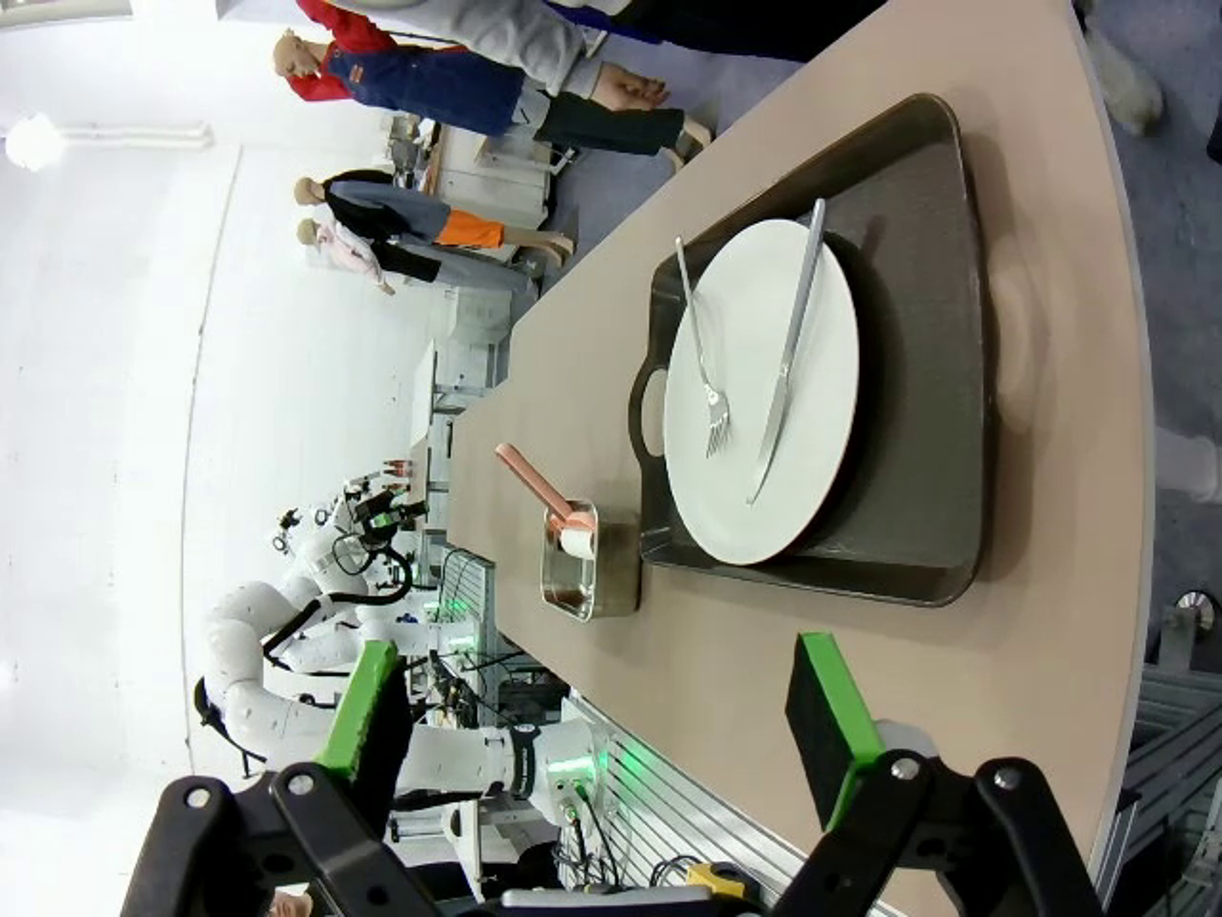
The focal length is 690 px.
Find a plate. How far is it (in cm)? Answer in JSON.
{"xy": [749, 285], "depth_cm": 52.3}
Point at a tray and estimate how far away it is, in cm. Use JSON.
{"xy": [898, 530], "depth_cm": 38.4}
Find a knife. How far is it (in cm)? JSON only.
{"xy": [774, 425], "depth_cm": 48.3}
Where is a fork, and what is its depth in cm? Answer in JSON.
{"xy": [718, 405], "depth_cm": 55.7}
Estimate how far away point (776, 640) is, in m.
0.490
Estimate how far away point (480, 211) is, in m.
4.354
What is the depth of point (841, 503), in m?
0.433
